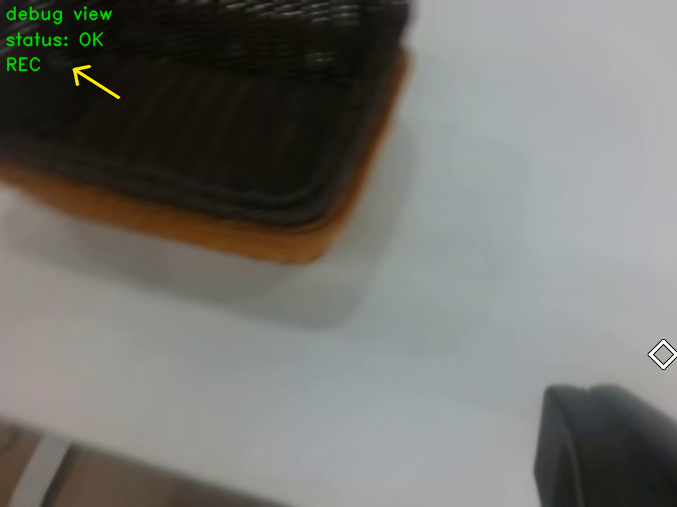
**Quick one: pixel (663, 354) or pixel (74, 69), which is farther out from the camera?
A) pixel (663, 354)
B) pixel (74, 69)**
B

